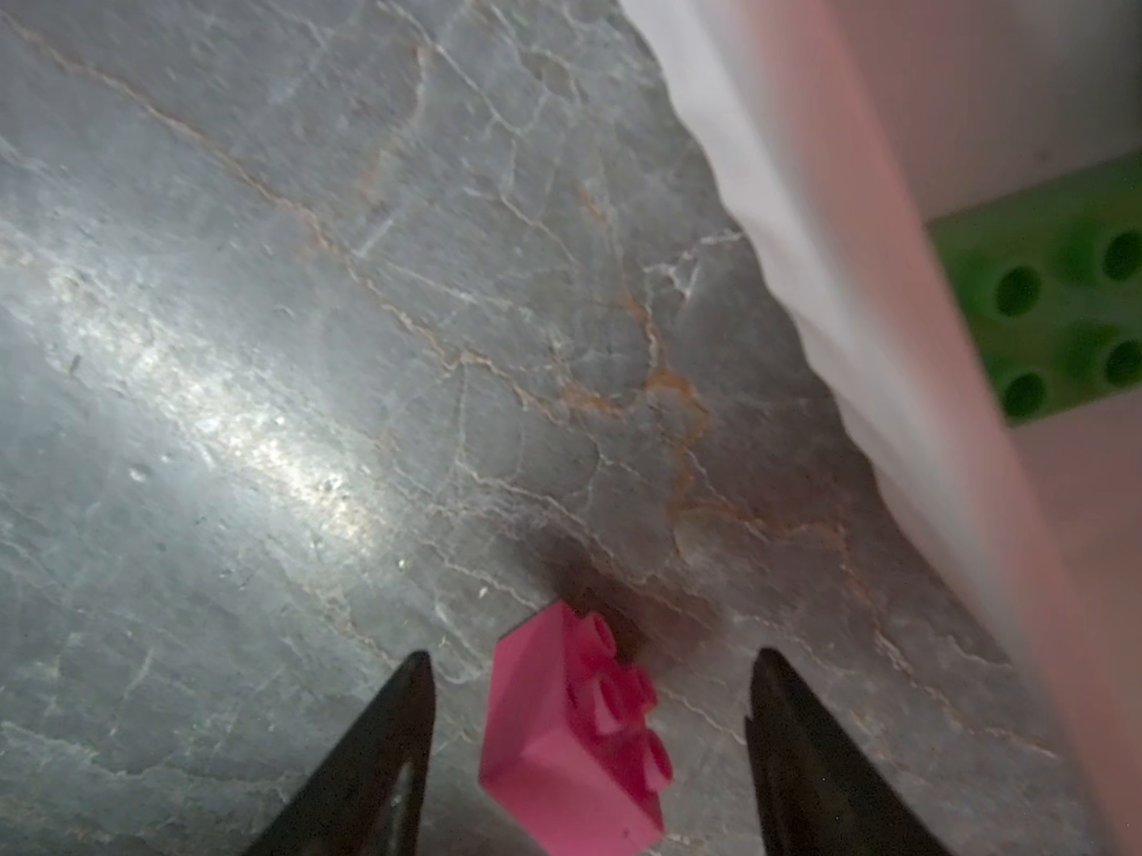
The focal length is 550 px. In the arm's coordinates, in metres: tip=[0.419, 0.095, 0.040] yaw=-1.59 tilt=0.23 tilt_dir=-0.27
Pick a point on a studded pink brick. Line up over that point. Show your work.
Studded pink brick: at (573, 753)
Where the gripper would land: (575, 664)
Offset right in the image: about -0.001 m
Offset up in the image: about -0.009 m
Image right, in the arm's axes = (cos(yaw), sin(yaw)) = (cos(-1.59), sin(-1.59)) = (-0.019, -1.000)
Image up, in the arm's axes = (-sin(yaw), cos(yaw)) = (1.000, -0.019)
Move = offset right * image right + offset up * image up = -0.001 * (-0.019, -1.000) + (-0.009) * (1.000, -0.019) = (-0.009, 0.001) m
Target = tip + move = (0.419, 0.095) + (-0.009, 0.001) = (0.410, 0.096) m
Length of the move = sqrt((-0.009)^2 + 0.001^2) = 0.009 m
Already lined up (within 0.02 m)? 0.009 < 0.02, so yes
